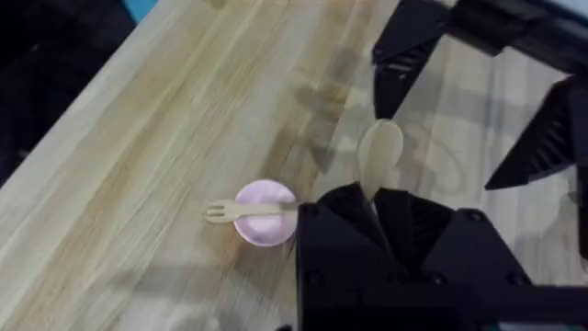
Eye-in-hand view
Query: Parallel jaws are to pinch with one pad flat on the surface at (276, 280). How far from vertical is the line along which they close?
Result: approx. 0°
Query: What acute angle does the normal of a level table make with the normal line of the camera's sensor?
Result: approx. 26°
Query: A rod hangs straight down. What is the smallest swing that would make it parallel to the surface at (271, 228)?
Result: approx. 82°
